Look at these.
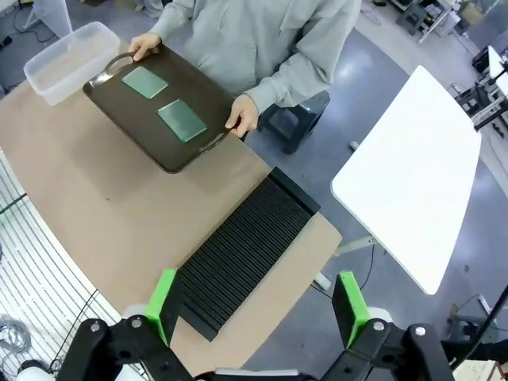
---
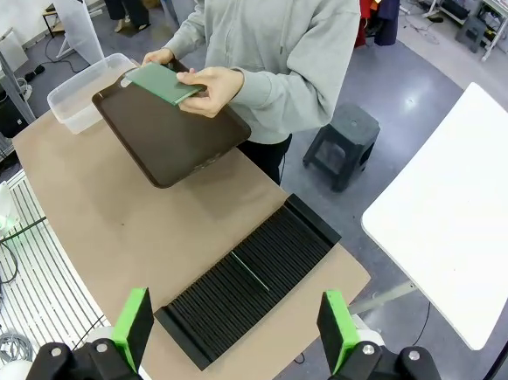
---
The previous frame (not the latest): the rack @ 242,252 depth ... 29.2 inches
